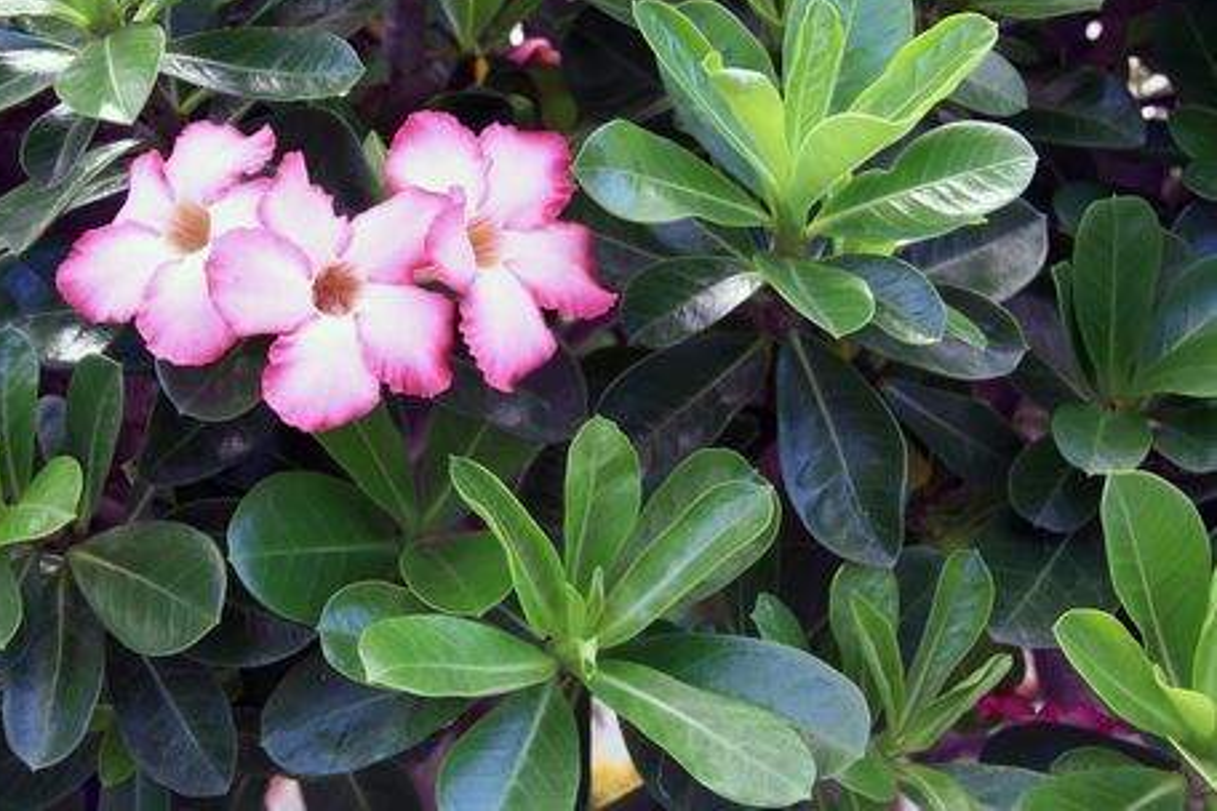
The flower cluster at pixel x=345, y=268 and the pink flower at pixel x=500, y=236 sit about fifty-five millimetres from each other.
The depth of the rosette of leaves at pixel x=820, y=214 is seven hundred seventy-five millimetres.
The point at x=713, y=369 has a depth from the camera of eight hundred thirty-four millimetres.
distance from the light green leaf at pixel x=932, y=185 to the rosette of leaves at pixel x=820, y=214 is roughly forty-two millimetres
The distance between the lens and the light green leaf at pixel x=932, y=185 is seven hundred fifty-one millimetres.
